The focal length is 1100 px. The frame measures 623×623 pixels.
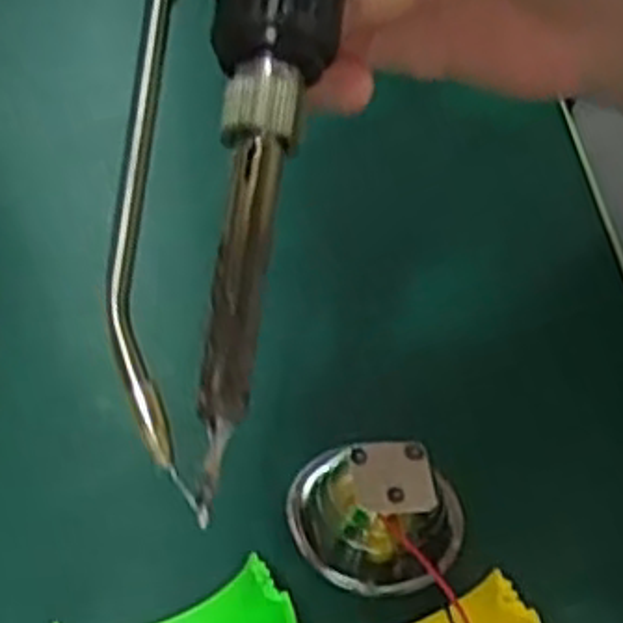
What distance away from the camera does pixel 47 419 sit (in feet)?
1.022

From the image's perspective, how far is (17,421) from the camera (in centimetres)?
30.7

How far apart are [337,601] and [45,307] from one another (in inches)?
5.15

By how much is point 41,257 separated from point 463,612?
0.566ft

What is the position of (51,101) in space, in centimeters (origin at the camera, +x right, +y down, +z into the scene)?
(-9.1, -7.3, 38.5)

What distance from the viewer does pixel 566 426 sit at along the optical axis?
0.328 meters

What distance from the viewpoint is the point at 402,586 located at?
0.272 metres

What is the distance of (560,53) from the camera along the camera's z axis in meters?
0.238

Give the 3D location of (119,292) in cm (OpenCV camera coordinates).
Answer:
(-2.8, -0.3, 15.8)

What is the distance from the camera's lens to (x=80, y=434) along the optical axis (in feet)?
1.027

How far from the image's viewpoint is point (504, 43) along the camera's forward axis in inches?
9.23

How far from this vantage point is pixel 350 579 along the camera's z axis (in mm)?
273

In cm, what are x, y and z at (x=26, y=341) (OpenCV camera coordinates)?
(-8.5, 0.9, 32.3)

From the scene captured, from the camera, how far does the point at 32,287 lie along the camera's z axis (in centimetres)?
33.4
